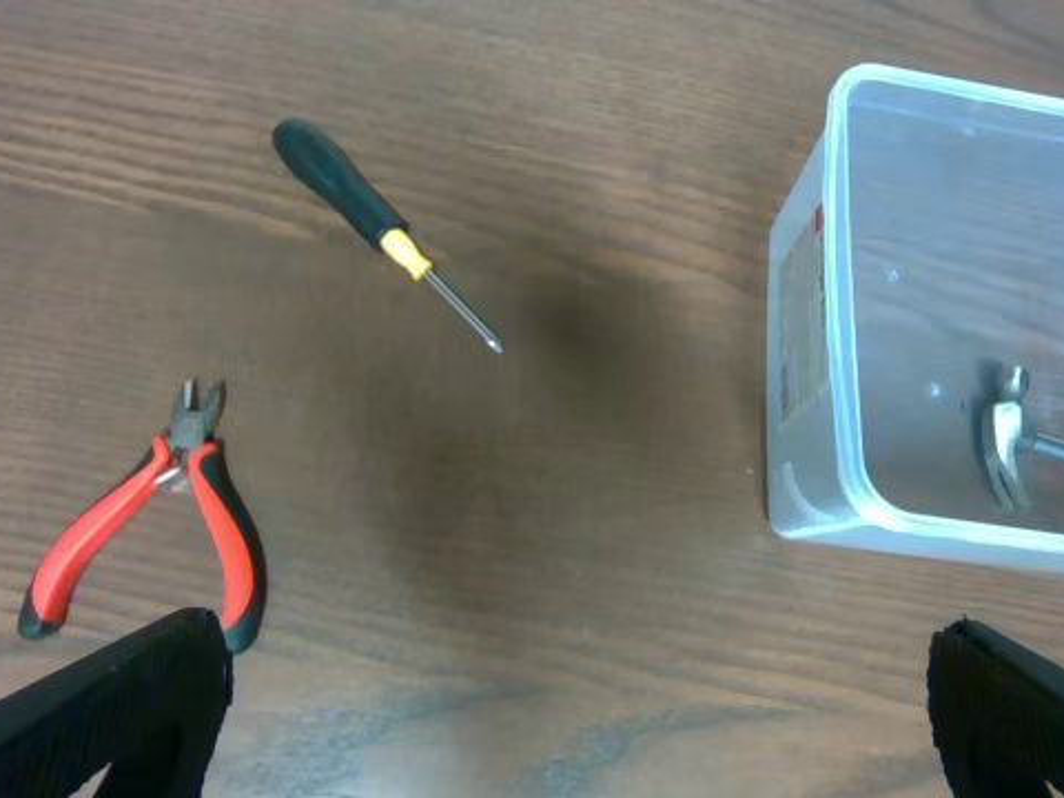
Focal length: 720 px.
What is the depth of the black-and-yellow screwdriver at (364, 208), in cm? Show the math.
Physical size ≈ 15.2 cm
Edge pixels: (281, 125), (502, 346)
Size in the image = √((502 - 281)² + (346 - 125)²) = 313 px
Distance = focal length × physical size / size in the image = 720 × 15.2 / 313 = 35.0 cm
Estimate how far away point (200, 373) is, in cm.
30.4
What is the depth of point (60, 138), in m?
0.332
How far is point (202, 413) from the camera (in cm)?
29.6
